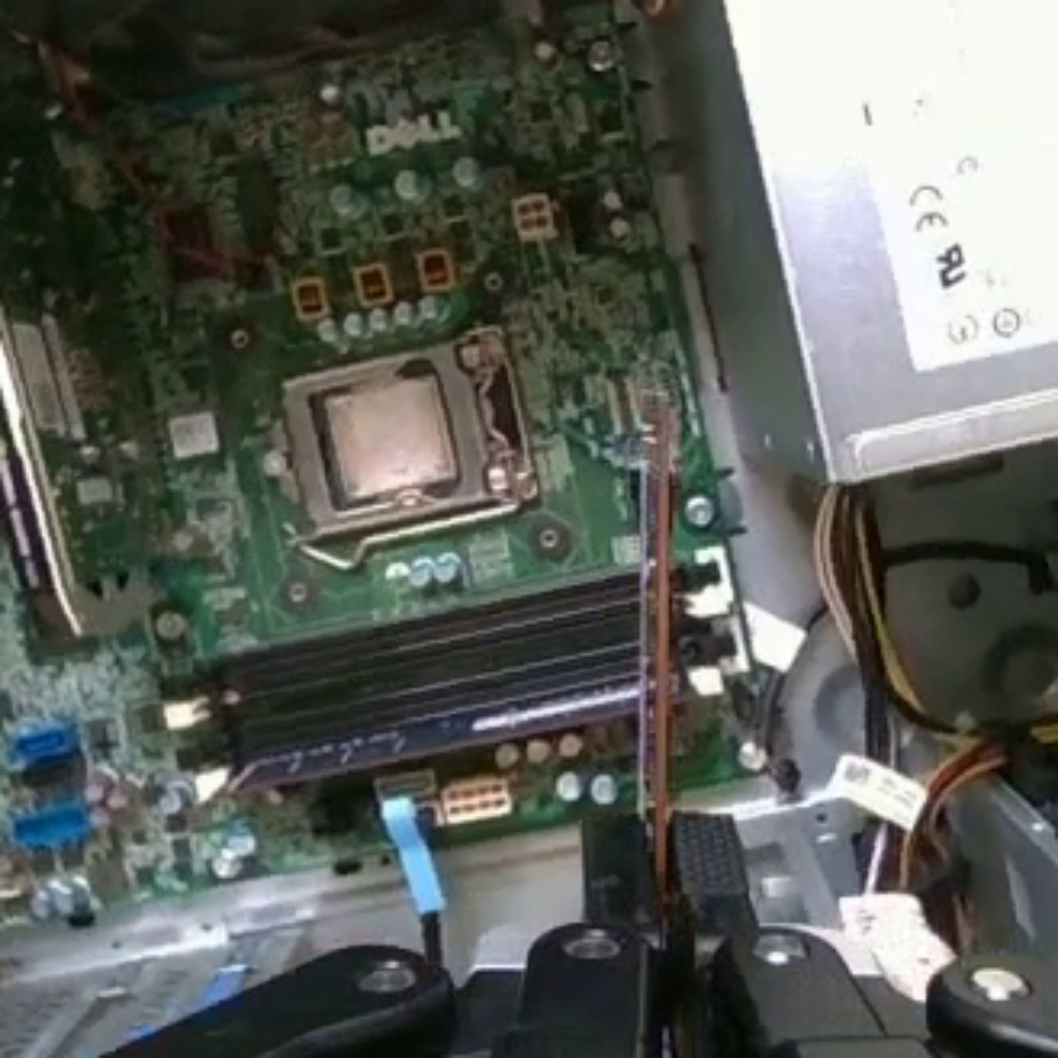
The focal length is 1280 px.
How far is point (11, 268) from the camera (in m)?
0.305
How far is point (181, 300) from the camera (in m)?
0.367
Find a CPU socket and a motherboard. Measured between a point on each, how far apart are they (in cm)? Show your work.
CPU socket: pixel (406, 435), depth ≈ 36.1 cm
Motherboard: pixel (255, 381), depth ≈ 36.7 cm
Difference across the image ≈ 4.7 cm
Depth difference = 36.7 − 36.1 = 0.6 cm
Total distance = √(difference across the image² + depth difference²) = √(4.7² + 0.6²) = 4.7 cm
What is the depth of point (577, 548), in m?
0.365
